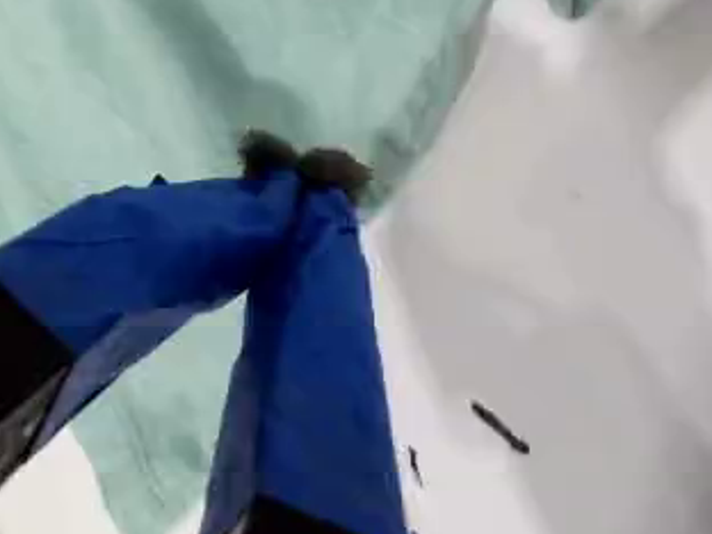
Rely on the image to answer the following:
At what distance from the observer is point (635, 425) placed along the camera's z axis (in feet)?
0.79

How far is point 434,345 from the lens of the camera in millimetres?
267

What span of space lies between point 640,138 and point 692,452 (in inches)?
2.56

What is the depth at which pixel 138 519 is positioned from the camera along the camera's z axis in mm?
329

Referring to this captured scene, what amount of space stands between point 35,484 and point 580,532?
18.4cm

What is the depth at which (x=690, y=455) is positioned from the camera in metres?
0.23

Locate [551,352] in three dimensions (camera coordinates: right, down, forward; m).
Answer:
(0.043, 0.019, 0.250)

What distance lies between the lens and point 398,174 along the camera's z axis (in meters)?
0.27

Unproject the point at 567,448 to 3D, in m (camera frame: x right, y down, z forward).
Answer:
(0.046, 0.040, 0.250)

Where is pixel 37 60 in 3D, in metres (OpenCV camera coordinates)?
(-0.097, -0.063, 0.334)

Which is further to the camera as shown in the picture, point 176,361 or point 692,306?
point 176,361

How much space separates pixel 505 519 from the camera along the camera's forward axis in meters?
0.26

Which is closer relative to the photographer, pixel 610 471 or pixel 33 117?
pixel 610 471

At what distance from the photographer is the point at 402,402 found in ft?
0.90

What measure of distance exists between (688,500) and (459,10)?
116mm

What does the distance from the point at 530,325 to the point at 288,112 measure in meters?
0.08

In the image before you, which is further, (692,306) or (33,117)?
(33,117)

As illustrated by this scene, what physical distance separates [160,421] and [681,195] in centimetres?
16.2

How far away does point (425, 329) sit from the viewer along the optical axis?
26.8 centimetres

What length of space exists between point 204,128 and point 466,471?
113mm

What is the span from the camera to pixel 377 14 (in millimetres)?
267
